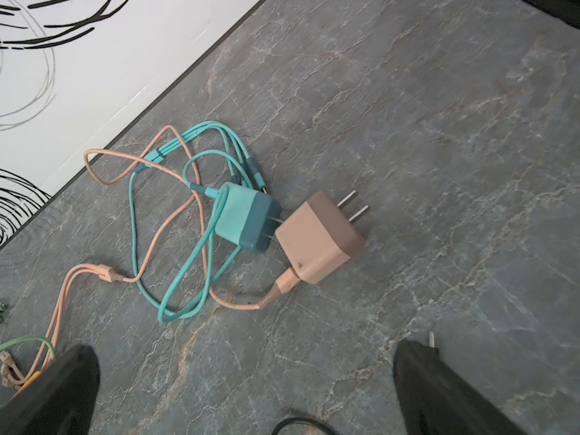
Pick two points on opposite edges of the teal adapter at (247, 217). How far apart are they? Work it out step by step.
Physical size ≈ 4.1 cm
Edge pixels: (239, 245), (256, 190)
Size in the image = √((256 - 239)² + (245 - 190)²) = 58 px
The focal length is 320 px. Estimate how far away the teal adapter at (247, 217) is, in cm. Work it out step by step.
Depth = focal length × physical size / size in the image = 320 × 4.1 / 58 = 22.6 cm
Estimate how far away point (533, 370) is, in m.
0.150
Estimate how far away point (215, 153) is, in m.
0.313
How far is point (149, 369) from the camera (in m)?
0.272
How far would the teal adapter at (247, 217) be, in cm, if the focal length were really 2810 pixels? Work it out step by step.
Depth = focal length × physical size / size in the image = 2810 × 4.1 / 58 = 198.6 cm
